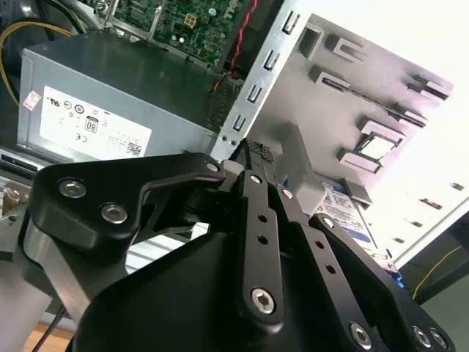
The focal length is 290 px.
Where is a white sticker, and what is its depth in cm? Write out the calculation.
Pixel: (74, 124)
Edges: (42, 110), (144, 152)
Size in pixels = sqrt((144 - 42)^2 + (152 - 110)^2) = 110 px
Physical size: about 7.8 cm
Depth = focal length * physical size / size in pixels = 290 * 7.8 / 110 = 20.6 cm
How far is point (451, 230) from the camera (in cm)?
143.5
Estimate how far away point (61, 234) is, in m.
0.07
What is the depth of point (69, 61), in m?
0.20
